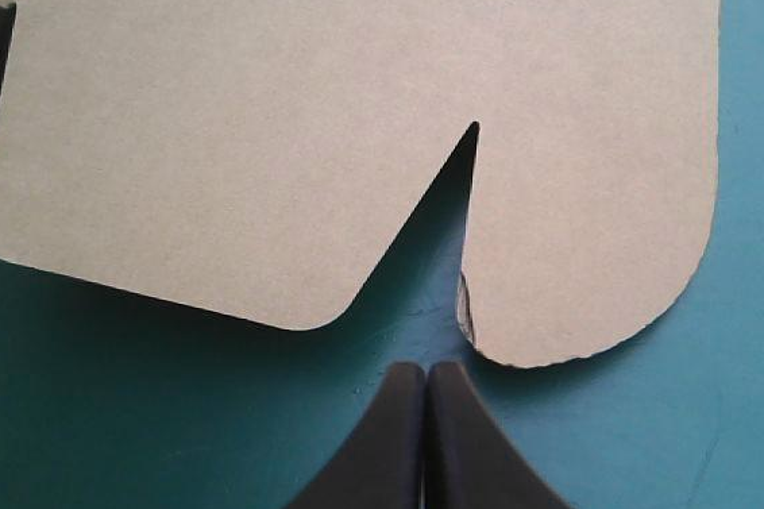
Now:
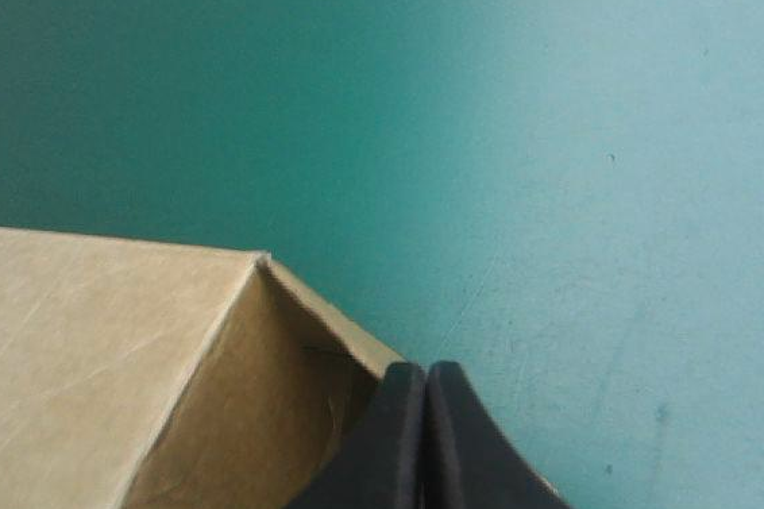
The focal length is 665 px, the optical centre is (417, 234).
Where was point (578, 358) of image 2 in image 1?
out of view
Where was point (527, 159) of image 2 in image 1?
out of view
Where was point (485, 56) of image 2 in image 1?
out of view
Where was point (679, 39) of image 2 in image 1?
out of view
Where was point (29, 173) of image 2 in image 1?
out of view
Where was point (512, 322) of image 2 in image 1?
out of view
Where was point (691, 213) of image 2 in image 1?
out of view
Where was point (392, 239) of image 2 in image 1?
out of view
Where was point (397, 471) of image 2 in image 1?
on the gripper
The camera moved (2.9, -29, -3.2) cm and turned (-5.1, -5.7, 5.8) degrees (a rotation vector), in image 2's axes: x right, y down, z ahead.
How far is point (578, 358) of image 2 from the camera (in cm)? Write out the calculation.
Match in image 1: out of view, so can't triangulate
Depth by eye ≈ 35.7 cm
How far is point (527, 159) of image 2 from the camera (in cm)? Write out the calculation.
Match in image 1: out of view, so can't triangulate
Depth by eye ≈ 40.8 cm
